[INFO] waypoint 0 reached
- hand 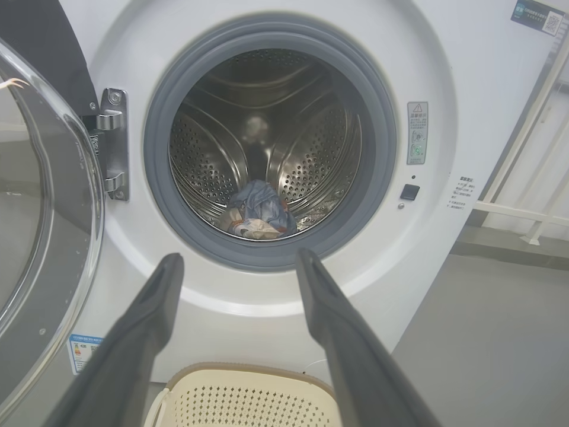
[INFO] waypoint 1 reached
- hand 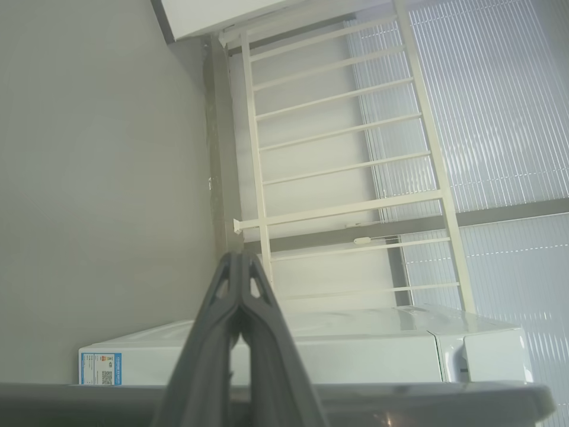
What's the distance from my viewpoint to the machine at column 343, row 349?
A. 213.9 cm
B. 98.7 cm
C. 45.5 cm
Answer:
C
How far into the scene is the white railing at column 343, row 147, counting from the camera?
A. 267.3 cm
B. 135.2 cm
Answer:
B
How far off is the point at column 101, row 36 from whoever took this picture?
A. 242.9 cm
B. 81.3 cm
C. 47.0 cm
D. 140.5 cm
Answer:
B
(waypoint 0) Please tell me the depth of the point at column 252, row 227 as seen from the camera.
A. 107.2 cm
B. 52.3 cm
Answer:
B
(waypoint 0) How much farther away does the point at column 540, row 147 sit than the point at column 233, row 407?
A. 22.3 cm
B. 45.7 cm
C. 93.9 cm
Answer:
C
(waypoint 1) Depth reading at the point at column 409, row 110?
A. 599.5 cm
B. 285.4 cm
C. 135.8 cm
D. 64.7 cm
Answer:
C
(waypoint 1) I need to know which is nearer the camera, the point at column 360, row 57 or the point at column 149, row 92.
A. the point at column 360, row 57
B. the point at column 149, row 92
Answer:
B
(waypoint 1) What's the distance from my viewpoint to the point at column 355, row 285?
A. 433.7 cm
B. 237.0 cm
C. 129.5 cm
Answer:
C
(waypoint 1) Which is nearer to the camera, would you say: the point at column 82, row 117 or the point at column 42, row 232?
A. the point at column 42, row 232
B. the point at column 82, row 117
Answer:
A
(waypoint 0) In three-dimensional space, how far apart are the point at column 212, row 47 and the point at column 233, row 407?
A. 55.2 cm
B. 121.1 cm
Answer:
A
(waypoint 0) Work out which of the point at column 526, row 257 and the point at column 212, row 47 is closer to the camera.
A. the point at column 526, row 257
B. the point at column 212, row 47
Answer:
B
